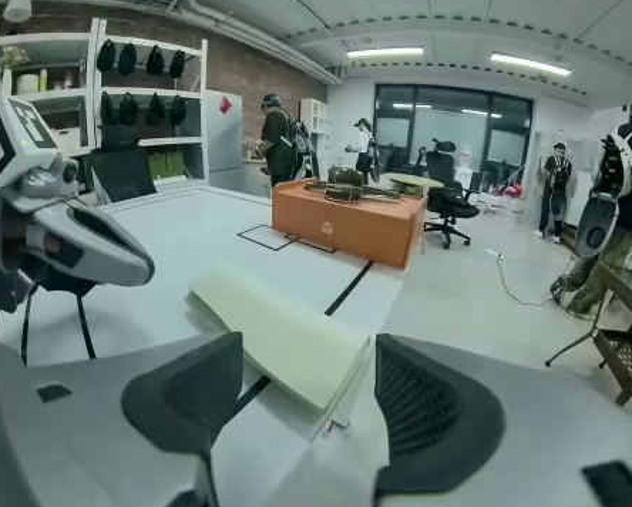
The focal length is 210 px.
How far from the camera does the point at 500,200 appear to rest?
3.485 meters

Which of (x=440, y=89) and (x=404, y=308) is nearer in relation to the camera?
(x=404, y=308)

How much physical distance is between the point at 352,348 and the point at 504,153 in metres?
5.514

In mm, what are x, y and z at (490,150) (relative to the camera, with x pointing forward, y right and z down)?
(3485, 3718, -2083)

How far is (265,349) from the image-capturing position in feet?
0.450

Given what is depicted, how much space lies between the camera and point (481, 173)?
3748 millimetres

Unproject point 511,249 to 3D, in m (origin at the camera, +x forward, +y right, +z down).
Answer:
(2.219, 2.518, 0.017)

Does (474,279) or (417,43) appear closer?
(474,279)

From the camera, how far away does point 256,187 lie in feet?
9.234

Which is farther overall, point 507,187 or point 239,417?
point 507,187

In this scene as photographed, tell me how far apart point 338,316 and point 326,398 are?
97mm

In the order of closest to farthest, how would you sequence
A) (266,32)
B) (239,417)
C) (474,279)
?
(239,417) → (474,279) → (266,32)

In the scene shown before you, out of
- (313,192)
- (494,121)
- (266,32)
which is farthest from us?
(494,121)

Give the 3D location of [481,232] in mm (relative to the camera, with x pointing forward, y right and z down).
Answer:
(2688, 2429, -250)

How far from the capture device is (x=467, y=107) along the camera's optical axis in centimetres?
334.6

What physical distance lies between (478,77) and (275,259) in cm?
548.8

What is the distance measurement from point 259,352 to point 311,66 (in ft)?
15.340

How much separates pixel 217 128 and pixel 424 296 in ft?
8.215

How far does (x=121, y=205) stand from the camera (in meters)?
0.503

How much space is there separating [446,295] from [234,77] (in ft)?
12.151

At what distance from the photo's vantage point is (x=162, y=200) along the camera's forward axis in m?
0.562

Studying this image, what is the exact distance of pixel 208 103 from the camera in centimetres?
169.4

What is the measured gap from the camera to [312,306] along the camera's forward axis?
218 mm
